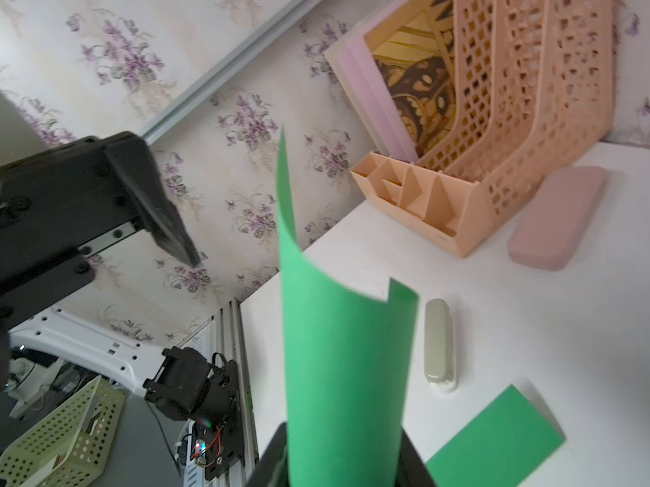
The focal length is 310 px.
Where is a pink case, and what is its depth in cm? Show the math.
Location: (555, 219)
Edges: (531, 267), (582, 166)
Size in pixels = sqrt((582 - 531)**2 + (267 - 166)**2) = 113 px
Real size ~ 16.2 cm
Depth = focal length * real size / size in pixels = 310 * 16.2 / 113 = 44.4 cm
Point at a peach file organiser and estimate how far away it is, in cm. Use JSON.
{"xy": [508, 111], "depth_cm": 50.9}
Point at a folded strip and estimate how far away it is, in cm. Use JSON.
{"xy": [494, 445], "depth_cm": 30.0}
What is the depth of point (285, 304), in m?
0.060
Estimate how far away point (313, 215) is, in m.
0.802
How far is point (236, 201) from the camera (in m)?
0.723
